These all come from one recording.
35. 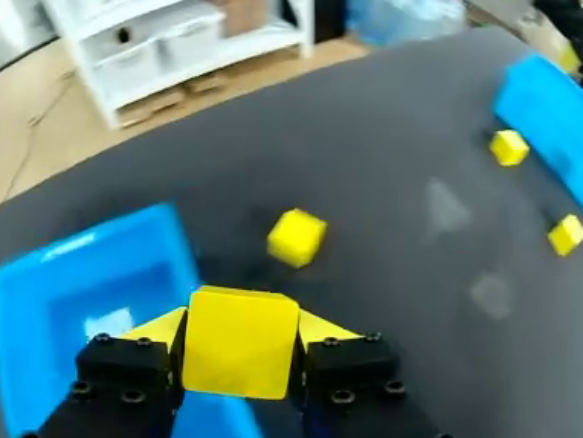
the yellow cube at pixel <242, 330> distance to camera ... 9 centimeters.
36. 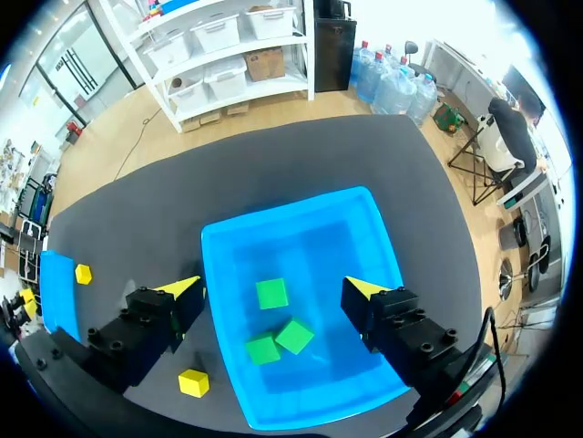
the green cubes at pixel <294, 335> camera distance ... 16 centimeters.
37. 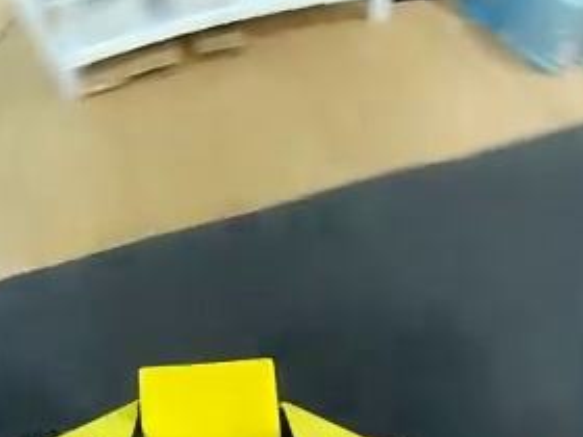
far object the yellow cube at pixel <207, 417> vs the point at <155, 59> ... The point at <155, 59>.
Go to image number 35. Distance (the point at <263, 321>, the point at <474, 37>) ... 71 centimeters.
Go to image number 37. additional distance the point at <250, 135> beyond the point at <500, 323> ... 98 centimeters.
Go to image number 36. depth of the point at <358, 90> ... 124 centimeters.
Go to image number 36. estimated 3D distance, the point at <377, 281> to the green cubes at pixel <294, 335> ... 10 centimeters.
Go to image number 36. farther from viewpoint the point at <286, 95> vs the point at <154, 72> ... The point at <286, 95>.
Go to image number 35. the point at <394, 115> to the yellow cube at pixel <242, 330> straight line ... 36 centimeters.
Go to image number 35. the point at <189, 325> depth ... 9 centimeters.
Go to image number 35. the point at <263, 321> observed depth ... 9 centimeters.
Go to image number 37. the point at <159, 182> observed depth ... 115 centimeters.
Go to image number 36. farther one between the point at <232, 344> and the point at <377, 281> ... The point at <377, 281>.
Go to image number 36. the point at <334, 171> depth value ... 26 centimeters.
